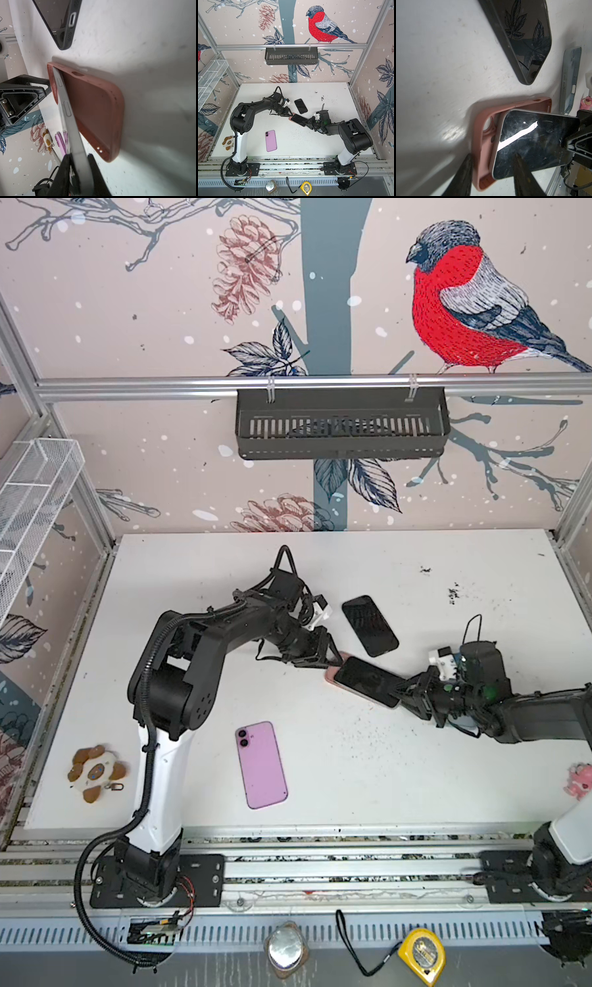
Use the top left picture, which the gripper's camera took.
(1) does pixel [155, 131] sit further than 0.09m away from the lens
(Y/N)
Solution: N
